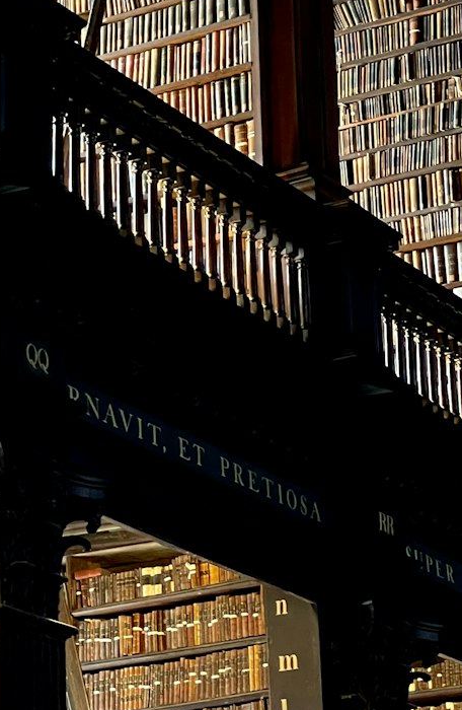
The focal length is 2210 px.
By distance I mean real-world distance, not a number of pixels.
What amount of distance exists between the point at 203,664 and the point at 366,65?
10.4 feet

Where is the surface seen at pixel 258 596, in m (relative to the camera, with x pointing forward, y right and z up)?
(7.06, 0.09, -0.76)

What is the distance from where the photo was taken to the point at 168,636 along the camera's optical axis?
713 centimetres

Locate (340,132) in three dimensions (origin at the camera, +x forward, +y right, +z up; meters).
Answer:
(9.30, 0.46, 0.94)

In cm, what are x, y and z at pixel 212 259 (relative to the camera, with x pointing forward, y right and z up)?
(643, -5, 28)

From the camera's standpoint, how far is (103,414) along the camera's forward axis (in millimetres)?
5773

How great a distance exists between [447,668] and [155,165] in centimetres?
295

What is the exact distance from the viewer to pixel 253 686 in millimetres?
6977

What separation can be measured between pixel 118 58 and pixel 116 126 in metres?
1.82

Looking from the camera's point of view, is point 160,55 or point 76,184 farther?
point 160,55

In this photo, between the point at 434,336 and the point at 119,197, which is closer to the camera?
the point at 119,197

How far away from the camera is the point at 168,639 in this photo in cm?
713

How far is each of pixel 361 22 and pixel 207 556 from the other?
3663 mm

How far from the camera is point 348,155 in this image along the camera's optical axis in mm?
9215

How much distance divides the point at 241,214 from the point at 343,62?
2.81 metres

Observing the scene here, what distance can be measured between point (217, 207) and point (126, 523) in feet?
3.59

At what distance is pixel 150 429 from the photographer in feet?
19.7

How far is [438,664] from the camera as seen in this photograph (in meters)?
8.36

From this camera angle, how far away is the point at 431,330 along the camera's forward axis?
7.57 meters

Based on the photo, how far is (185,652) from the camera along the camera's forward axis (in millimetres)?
7060
